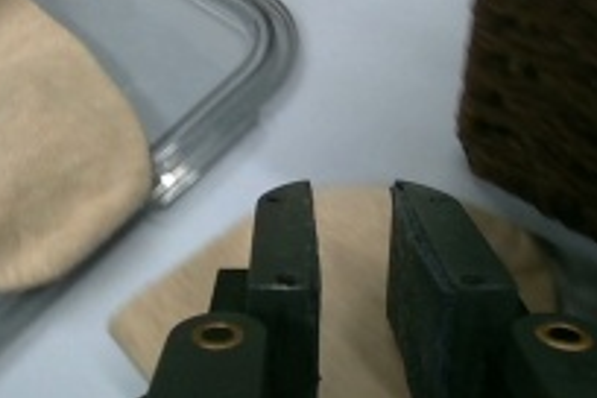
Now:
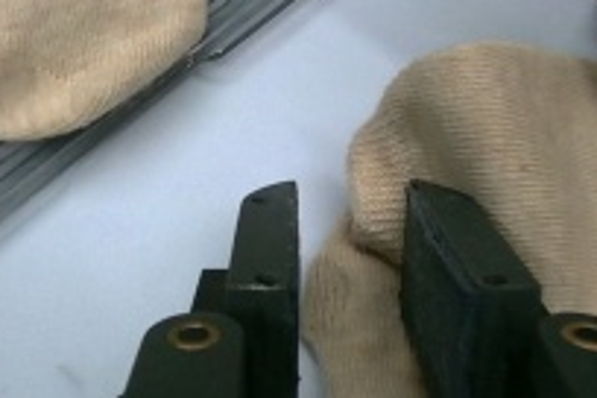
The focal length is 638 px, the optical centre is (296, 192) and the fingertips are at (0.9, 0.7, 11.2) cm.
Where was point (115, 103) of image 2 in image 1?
[81, 259]
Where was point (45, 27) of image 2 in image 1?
[25, 201]
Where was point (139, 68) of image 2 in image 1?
[98, 228]
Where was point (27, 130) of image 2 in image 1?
[15, 283]
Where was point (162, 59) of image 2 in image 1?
[117, 219]
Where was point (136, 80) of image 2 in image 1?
[97, 238]
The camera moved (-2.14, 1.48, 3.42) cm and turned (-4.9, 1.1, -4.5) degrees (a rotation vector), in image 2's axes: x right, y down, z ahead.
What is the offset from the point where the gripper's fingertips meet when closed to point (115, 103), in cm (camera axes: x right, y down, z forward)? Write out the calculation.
Match in image 1: (81, 259)
Lens distortion: small
Corrected for the turn = (81, 259) rotated by (4.9, -1.1, 4.5) degrees = (66, 187)
Parallax in y = 187 - 103 = 84 px
Pixels from centre = 187 - 192 = -5 px
Depth = (focal length · move down - pixels from centre · move ahead) / parallax = (638 · 1.48 - (-5) · 3.42) / 84 = (944.24 - (-17.1)) / 84 = 961.34 / 84 = 11.4 cm
Right of the camera = (x - centre x) · depth / focal length = (115 - 296) · 11.4 / 638 = -3.2 cm
Down from the camera = (y - centre y) · depth / focal length = (103 - 192) · 11.4 / 638 = -1.6 cm
Offset = (right, down, depth) - fingertips = (-3.2, -1.6, 11.4) - (0.9, 0.7, 11.2) = (-4.1, -2.3, 0.2) cm
Between the fingers? no
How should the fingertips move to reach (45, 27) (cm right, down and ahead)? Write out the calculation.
Match in image 1: (25, 201)
Lens distortion: small
Corrected for the turn = (25, 201) rotated by (4.9, -1.1, 4.5) degrees = (12, 124)
Parallax in y = 124 - 27 = 97 px
Pixels from centre = 124 - 192 = -68 px
Depth = (focal length · move down - pixels from centre · move ahead) / parallax = (638 · 1.48 - (-68) · 3.42) / 97 = (944.24 - (-232.56)) / 97 = 1176.8 / 97 = 12.1 cm
Right of the camera = (x - centre x) · depth / focal length = (45 - 296) · 12.1 / 638 = -4.8 cm
Down from the camera = (y - centre y) · depth / focal length = (27 - 192) · 12.1 / 638 = -3.1 cm
Offset = (right, down, depth) - fingertips = (-4.8, -3.1, 12.1) - (0.9, 0.7, 11.2) = (-5.7, -3.8, 0.9) cm
Between the fingers? no
